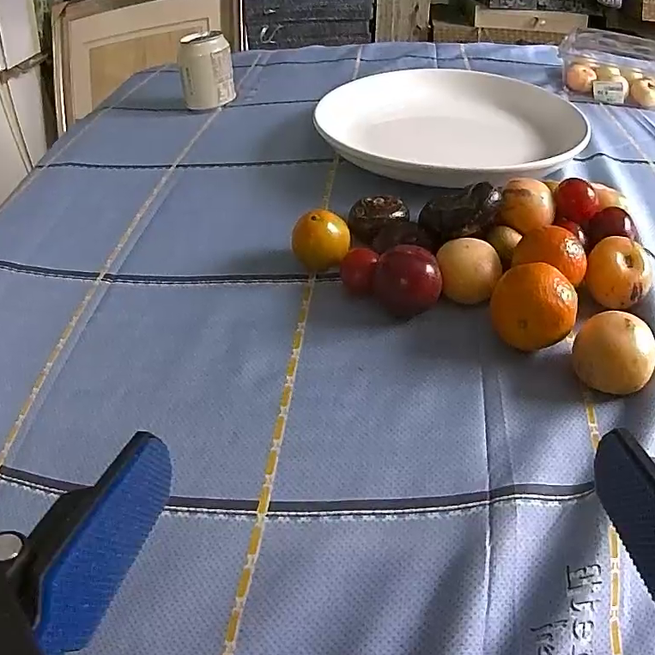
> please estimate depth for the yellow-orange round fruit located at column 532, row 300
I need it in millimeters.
267 millimeters.
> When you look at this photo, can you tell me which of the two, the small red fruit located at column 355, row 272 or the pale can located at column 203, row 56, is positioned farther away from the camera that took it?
The pale can.
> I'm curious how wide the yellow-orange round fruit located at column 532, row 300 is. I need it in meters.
0.047 meters.
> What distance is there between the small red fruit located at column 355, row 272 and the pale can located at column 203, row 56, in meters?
0.391 meters.
